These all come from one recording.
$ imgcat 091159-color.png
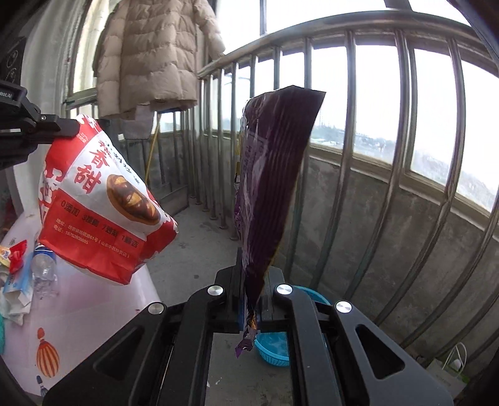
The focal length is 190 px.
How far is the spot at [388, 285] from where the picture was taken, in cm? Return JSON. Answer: {"answer_cm": 52.1}
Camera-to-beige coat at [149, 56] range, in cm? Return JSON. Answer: {"answer_cm": 60.3}
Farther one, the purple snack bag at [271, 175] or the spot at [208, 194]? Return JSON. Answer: {"answer": "spot at [208, 194]"}
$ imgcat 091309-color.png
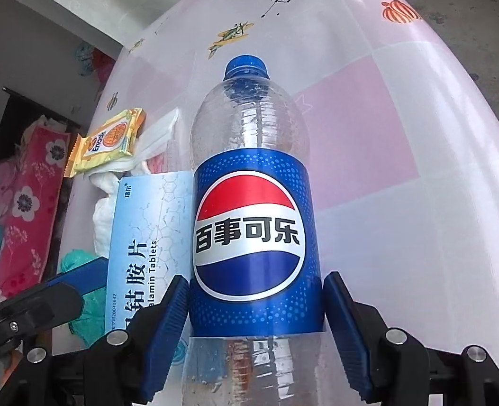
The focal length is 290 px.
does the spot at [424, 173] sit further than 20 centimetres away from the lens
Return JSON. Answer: {"answer": false}
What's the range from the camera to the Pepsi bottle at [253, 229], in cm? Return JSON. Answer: {"answer_cm": 10.9}
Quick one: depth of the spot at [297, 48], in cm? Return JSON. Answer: {"answer_cm": 22.7}
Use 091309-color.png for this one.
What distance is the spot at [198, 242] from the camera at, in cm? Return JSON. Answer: {"answer_cm": 11.8}
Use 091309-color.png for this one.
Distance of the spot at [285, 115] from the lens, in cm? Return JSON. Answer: {"answer_cm": 14.1}
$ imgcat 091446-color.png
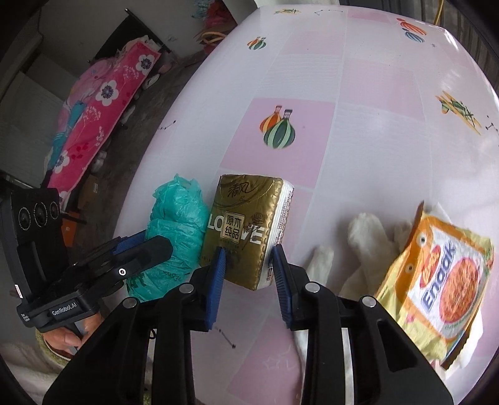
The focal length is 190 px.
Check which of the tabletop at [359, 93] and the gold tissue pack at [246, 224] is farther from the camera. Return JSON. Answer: {"answer": "tabletop"}
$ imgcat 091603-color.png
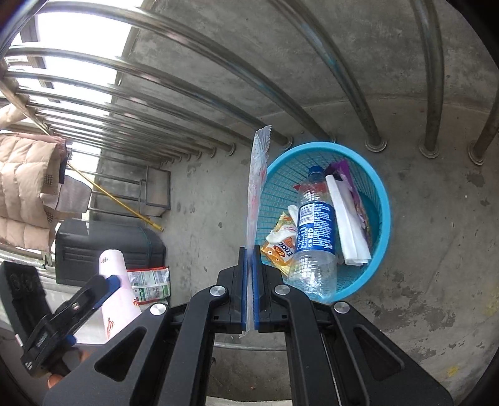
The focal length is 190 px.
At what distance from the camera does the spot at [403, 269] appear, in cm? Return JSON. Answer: {"answer_cm": 31.0}
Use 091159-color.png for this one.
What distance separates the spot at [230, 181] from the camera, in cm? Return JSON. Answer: {"answer_cm": 112.9}
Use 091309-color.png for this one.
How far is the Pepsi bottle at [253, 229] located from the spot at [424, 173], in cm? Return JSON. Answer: {"answer_cm": 9.3}
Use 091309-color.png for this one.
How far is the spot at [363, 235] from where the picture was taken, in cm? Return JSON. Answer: {"answer_cm": 14.2}
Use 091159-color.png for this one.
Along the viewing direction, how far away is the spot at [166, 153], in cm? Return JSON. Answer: {"answer_cm": 167.3}
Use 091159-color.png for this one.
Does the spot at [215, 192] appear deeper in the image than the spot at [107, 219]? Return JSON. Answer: {"answer": true}
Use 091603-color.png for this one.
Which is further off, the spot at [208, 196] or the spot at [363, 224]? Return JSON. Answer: {"answer": "spot at [208, 196]"}
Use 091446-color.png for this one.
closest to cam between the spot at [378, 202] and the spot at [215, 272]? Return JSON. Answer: {"answer": "spot at [215, 272]"}
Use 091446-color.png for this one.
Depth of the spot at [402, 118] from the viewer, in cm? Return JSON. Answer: {"answer_cm": 12.5}
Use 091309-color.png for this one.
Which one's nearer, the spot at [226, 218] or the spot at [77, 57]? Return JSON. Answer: {"answer": "spot at [226, 218]"}
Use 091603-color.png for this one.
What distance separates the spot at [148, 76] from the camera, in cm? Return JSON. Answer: {"answer_cm": 29.1}
